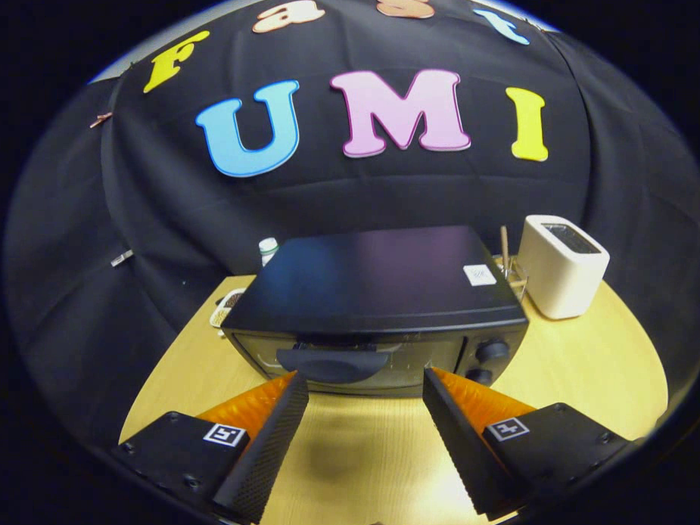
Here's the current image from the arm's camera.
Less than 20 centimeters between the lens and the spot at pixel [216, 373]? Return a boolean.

False

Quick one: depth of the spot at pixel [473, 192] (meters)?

Roughly 0.705 meters

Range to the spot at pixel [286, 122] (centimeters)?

Roughly 61.8 centimeters

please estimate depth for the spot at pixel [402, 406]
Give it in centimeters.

Roughly 28.7 centimeters

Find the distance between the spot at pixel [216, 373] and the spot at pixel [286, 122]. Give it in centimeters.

Roughly 77.0 centimeters

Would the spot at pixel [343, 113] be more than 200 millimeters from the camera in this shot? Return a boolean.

True

